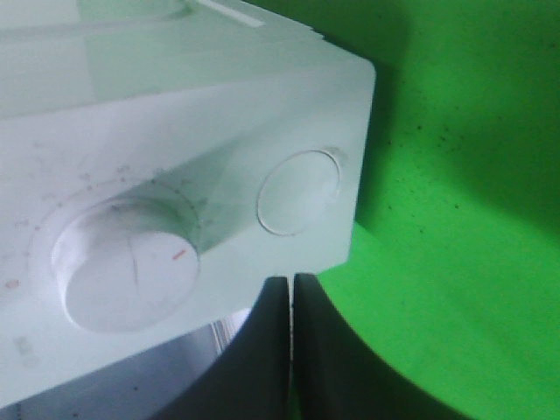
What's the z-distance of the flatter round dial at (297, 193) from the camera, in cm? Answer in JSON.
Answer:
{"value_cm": 14.8}
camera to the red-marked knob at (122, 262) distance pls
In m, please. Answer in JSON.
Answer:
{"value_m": 0.112}
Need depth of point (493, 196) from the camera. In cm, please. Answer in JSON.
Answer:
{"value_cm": 13.1}
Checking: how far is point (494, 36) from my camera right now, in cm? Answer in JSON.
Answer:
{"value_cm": 12.1}
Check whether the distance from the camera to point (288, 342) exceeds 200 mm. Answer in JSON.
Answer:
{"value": false}
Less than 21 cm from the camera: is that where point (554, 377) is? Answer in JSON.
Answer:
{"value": true}
